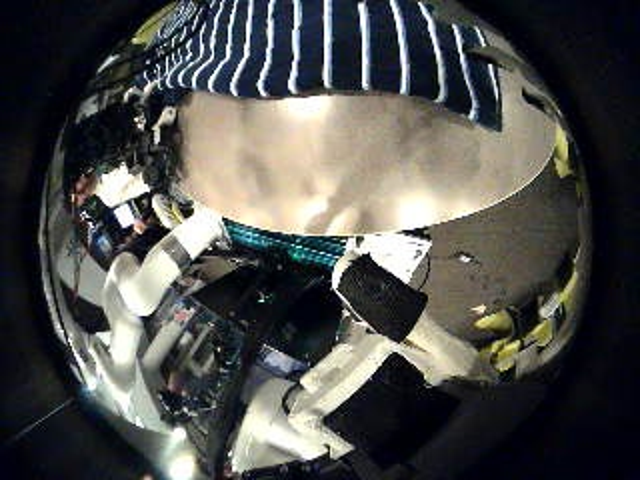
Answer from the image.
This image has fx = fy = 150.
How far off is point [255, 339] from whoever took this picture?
Estimated at 8.5 in.

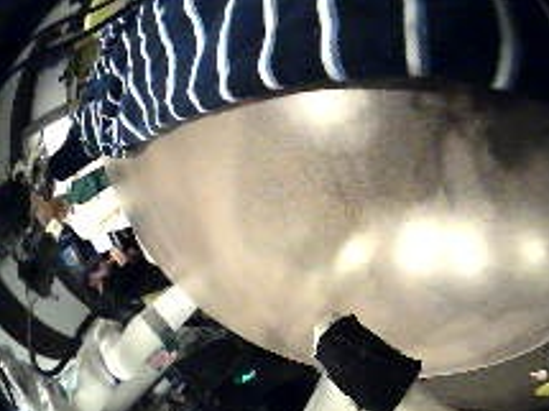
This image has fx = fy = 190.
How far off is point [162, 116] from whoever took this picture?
Estimated at 5.4 in.

